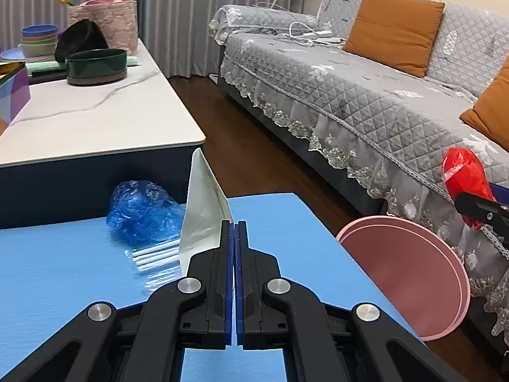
<question>How wide is the blue plastic bag at pixel 142,216, for grasping purposes? (Unit: centimeters)</question>
<answer>9.0 centimetres</answer>
<question>What's the distance from my viewpoint to the blue plastic bag at pixel 142,216? (Unit: centimeters)</question>
<answer>30.5 centimetres</answer>
<question>What's the distance between the colourful box at pixel 5,98 and the blue plastic bag at pixel 142,216? (Unit: centimeters)</question>
<answer>29.1 centimetres</answer>
<question>Estimate how far from the lens the colourful box at pixel 5,98 is. (Unit: centimeters)</question>
<answer>32.6 centimetres</answer>
